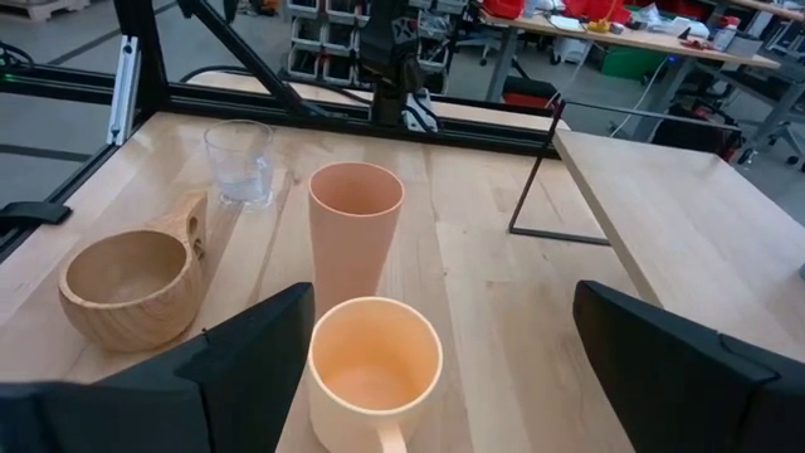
Input: How far to the left or right of where the gripper is pointing is the wooden cup seen at x=132, y=278? A rough figure will do.
Output: Left by 25 centimeters
Input: The handle seen at x=183, y=224 sits on which side of the fingers, left or right?
Output: Left
Input: how far left right up down to get on the orange handled mug
A rough figure will do.
Output: Left by 3 centimeters, down by 14 centimeters
